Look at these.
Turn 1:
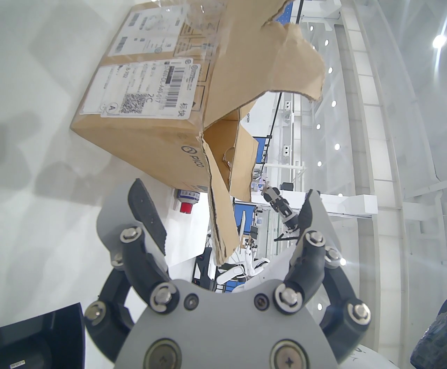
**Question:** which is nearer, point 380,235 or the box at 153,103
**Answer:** The box at 153,103.

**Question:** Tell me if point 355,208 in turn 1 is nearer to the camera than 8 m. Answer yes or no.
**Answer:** Yes.

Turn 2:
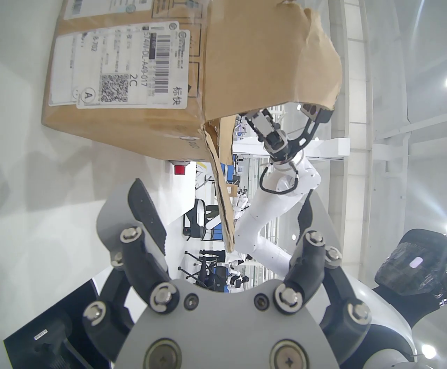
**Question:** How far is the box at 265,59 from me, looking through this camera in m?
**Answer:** Approximately 0.11 m.

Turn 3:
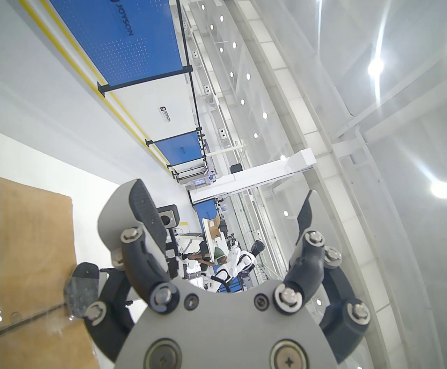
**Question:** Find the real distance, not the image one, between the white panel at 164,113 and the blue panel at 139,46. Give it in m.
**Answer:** Approximately 1.01 m.

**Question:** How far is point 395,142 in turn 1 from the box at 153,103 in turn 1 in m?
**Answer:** Approximately 6.55 m.

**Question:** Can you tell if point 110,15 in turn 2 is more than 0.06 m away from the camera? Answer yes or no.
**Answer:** Yes.

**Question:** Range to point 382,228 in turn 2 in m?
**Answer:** Approximately 4.46 m.

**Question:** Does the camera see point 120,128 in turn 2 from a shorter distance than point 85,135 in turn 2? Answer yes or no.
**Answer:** Yes.

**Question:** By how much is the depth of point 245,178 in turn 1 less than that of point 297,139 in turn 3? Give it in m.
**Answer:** 5.04 m.

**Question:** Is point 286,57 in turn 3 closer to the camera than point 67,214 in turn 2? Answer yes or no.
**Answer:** No.

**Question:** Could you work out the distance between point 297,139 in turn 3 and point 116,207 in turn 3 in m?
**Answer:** Approximately 6.18 m.

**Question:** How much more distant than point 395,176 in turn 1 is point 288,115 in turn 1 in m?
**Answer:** Approximately 2.37 m.

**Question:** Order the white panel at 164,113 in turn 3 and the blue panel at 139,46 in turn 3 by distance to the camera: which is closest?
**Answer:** The blue panel.

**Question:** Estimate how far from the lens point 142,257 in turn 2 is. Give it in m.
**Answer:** Approximately 0.07 m.

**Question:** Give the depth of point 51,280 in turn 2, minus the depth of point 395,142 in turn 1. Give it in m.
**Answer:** -4.29 m.

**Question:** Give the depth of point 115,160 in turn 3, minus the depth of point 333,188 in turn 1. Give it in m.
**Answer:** -3.80 m.

